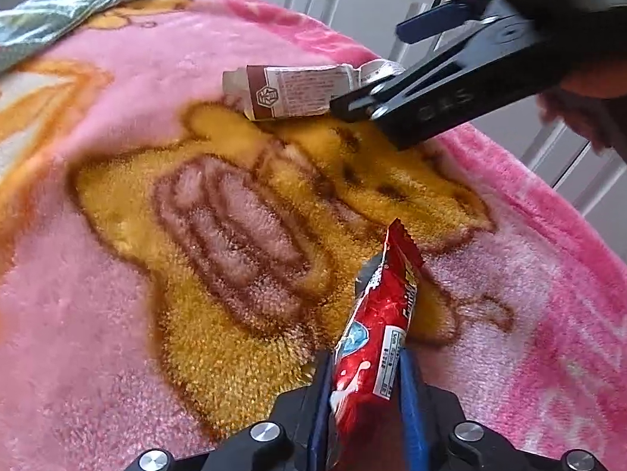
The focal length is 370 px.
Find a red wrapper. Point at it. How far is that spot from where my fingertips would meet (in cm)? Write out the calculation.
Where the fingertips would meet: pixel (361, 373), depth ≈ 13.1 cm
Red wrapper: pixel (370, 345), depth ≈ 11.5 cm
Ahead = object depth - fingertip depth = 11.5 - 13.1 = -1.6 cm
Right of the fingertips ≈ 0.3 cm
Down from the fingertips ≈ -1.3 cm
Distance = √(ahead² + right² + down²) = √((-1.6)² + 0.3² + (-1.3)²) = 2.1 cm
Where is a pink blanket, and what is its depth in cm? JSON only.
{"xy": [119, 262], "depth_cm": 11.8}
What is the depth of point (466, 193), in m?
0.222
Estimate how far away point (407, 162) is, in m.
0.218
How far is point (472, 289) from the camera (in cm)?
17.3
